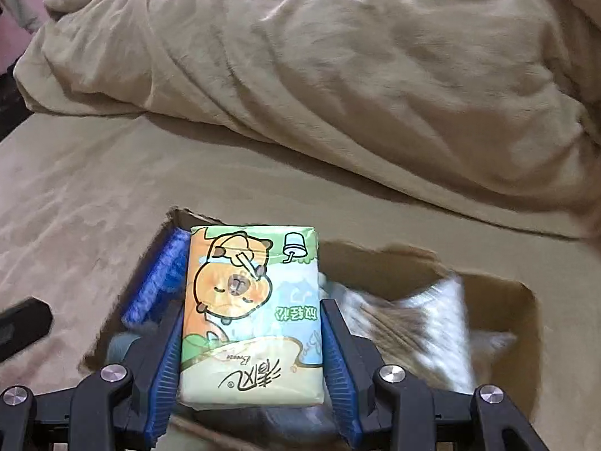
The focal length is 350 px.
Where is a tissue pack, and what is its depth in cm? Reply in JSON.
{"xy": [250, 315], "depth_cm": 10.3}
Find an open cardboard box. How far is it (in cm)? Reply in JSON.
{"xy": [514, 299], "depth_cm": 16.6}
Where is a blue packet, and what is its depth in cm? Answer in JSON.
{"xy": [159, 282], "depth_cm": 20.6}
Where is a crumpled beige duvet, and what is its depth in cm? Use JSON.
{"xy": [369, 47], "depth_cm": 26.5}
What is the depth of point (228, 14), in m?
0.323
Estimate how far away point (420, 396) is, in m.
0.066
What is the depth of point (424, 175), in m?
0.290
